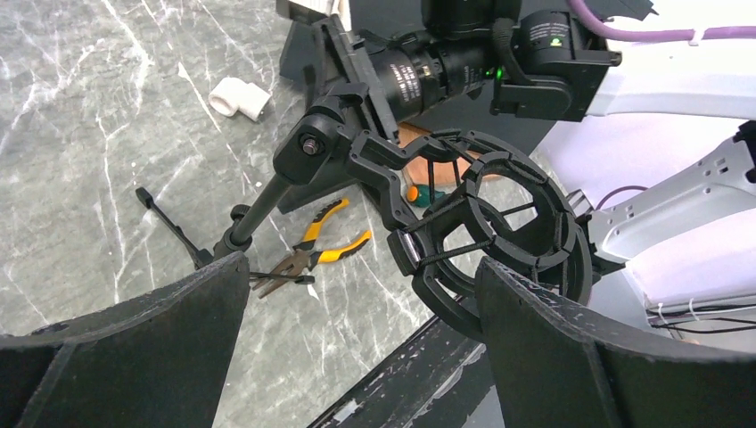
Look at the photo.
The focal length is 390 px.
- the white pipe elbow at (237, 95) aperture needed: 4 centimeters.
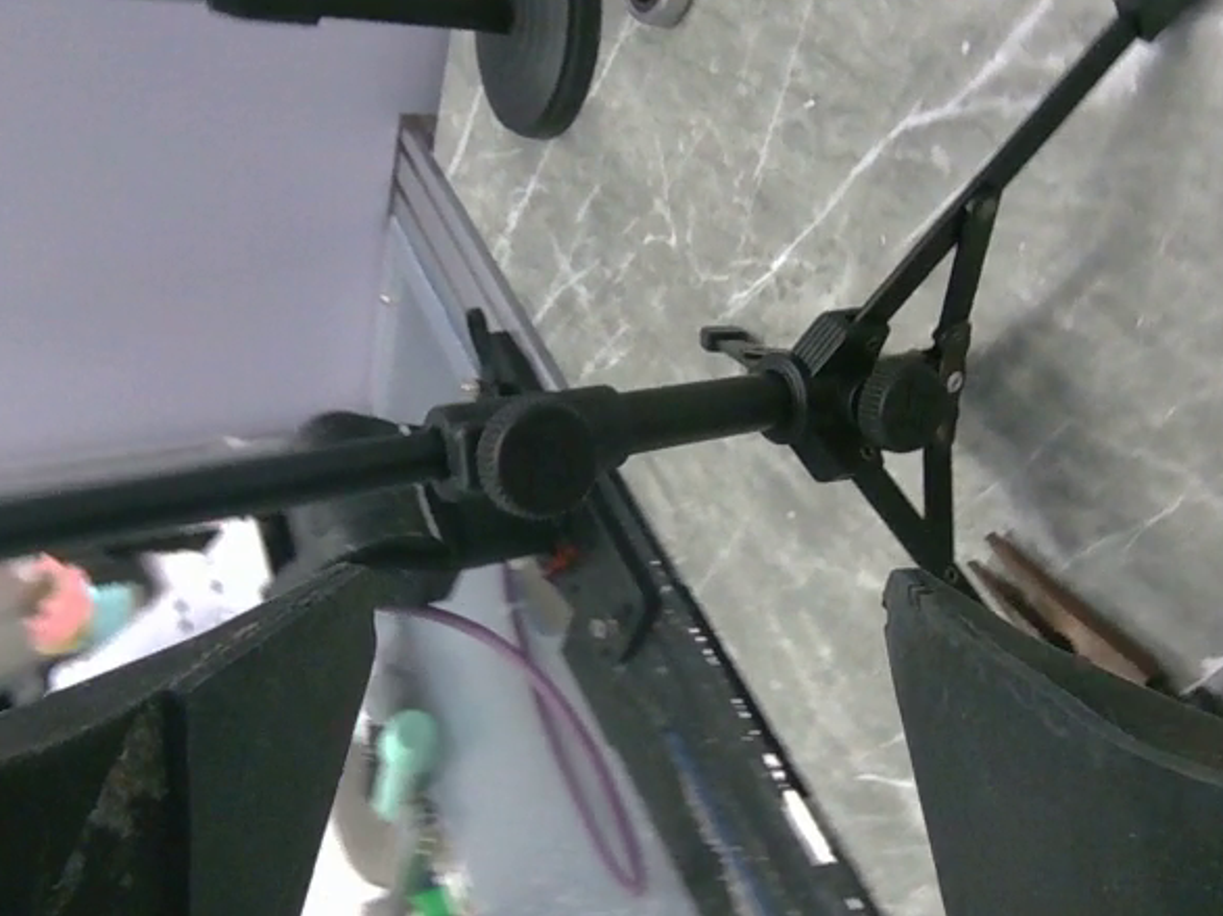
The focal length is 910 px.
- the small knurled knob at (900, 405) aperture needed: 2 centimeters.
